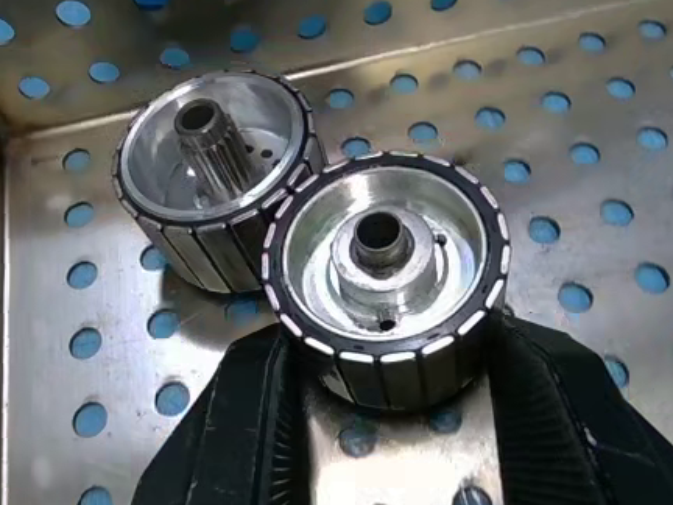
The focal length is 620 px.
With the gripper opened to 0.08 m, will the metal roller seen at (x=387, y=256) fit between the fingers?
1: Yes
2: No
1
